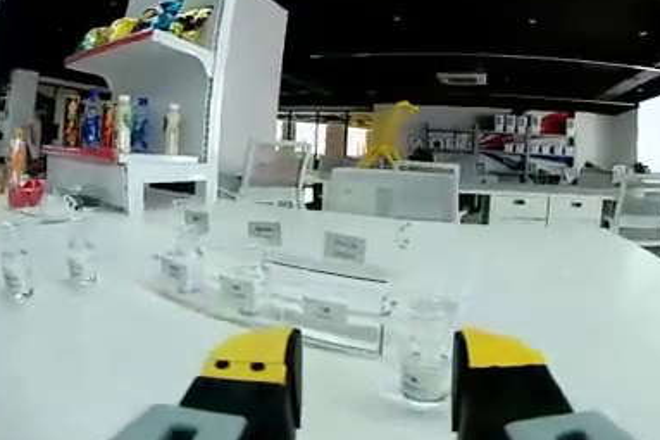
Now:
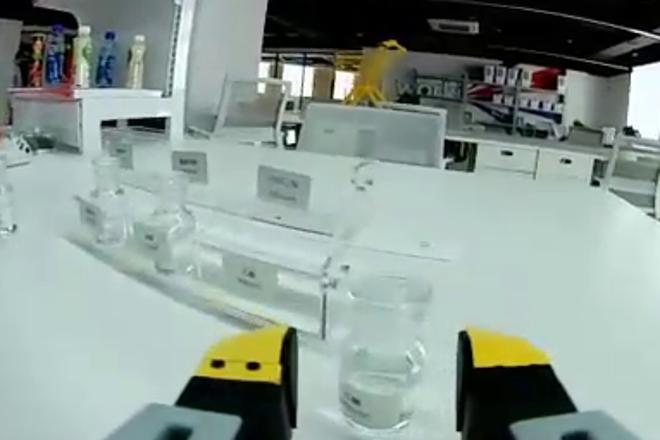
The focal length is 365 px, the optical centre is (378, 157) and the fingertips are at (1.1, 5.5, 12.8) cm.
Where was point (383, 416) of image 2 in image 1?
[434, 389]
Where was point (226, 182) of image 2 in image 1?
[298, 244]
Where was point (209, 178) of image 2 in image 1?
[282, 242]
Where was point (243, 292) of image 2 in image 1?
[320, 325]
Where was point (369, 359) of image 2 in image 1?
[421, 351]
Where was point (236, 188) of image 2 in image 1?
[304, 249]
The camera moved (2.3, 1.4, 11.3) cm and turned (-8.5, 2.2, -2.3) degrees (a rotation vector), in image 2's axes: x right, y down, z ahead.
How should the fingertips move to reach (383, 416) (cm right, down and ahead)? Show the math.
Same point in image 1: (434, 389)
Lens distortion: significant, but it mostly cancels in the depth
Corrected for the turn = (434, 389) rotated by (8.5, -2.2, 2.3) degrees = (408, 320)
Disparity in y = 320 - 416 = -96 px
Pixels from centre = 320 - 157 = 163 px
Depth = (focal length * move down - pixels from centre * move ahead) / disparity = (365 * 1.4 - 163 * 11.3) / (-96) = (511 - 1841.9) / (-96) = -1330.9 / (-96) = 13.9 cm
Right of the camera ≈ 0.2 cm
Down from the camera ≈ 12.1 cm
Offset = (right, down, depth) - fingertips = (0.2, 12.1, 13.9) - (1.1, 5.5, 12.8) = (-0.9, 6.6, 1.1) cm
If I closed now, would that point be between the fingertips? no
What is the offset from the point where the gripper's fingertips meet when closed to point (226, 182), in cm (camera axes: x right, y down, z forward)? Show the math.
Same point in image 1: (298, 244)
Lens distortion: too large to triangulate
Depth by eye ≈ 30.1 cm
Right of the camera ≈ -13.3 cm
Down from the camera ≈ 2.2 cm
Offset = (right, down, depth) - fingertips = (-13.3, 2.2, 30.1) - (1.1, 5.5, 12.8) = (-14.4, -3.3, 17.3) cm
If I closed now, would that point be between the fingertips? no
